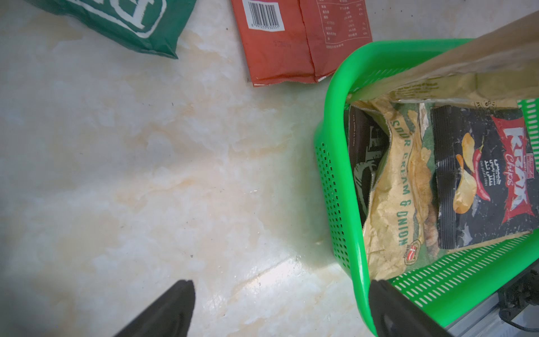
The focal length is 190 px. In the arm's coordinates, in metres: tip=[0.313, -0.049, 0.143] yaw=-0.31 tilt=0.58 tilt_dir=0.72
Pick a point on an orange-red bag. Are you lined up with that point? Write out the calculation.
Orange-red bag: at (300, 36)
Spot straight below the gripper: (239, 226)
Error right in the picture: about 0.073 m
Error up in the picture: about 0.218 m
Picture right, in the arm's axes = (cos(yaw), sin(yaw)) = (cos(-0.31), sin(-0.31)) = (0.952, -0.305)
Picture up, in the arm's axes = (-sin(yaw), cos(yaw)) = (0.305, 0.952)
Move = error right * picture right + error up * picture up = 0.073 * (0.952, -0.305) + 0.218 * (0.305, 0.952) = (0.136, 0.185) m
Goal = tip + move = (0.313, -0.049) + (0.136, 0.185) = (0.449, 0.136) m
Distance to move = sqrt(0.136^2 + 0.185^2) = 0.230 m
Lined up (within 0.02 m)? 0.230 >= 0.02, so no
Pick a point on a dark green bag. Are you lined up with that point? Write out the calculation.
Dark green bag: at (144, 25)
Spot straight below the gripper: (239, 226)
Error right in the picture: about -0.089 m
Error up in the picture: about 0.182 m
Picture right, in the arm's axes = (cos(yaw), sin(yaw)) = (cos(-0.31), sin(-0.31)) = (0.952, -0.305)
Picture up, in the arm's axes = (-sin(yaw), cos(yaw)) = (0.305, 0.952)
Move = error right * picture right + error up * picture up = -0.089 * (0.952, -0.305) + 0.182 * (0.305, 0.952) = (-0.029, 0.200) m
Goal = tip + move = (0.313, -0.049) + (-0.029, 0.200) = (0.284, 0.151) m
Distance to move = sqrt((-0.029)^2 + 0.200^2) = 0.202 m
Lined up (within 0.02 m)? 0.202 >= 0.02, so no
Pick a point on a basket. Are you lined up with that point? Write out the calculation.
Basket: at (446, 287)
Spot straight below the gripper: (239, 226)
Error right in the picture: about 0.229 m
Error up in the picture: about -0.067 m
Picture right, in the arm's axes = (cos(yaw), sin(yaw)) = (cos(-0.31), sin(-0.31)) = (0.952, -0.305)
Picture up, in the arm's axes = (-sin(yaw), cos(yaw)) = (0.305, 0.952)
Move = error right * picture right + error up * picture up = 0.229 * (0.952, -0.305) + (-0.067) * (0.305, 0.952) = (0.198, -0.134) m
Goal = tip + move = (0.313, -0.049) + (0.198, -0.134) = (0.511, -0.183) m
Distance to move = sqrt(0.198^2 + (-0.134)^2) = 0.239 m
Lined up (within 0.02 m)? 0.239 >= 0.02, so no
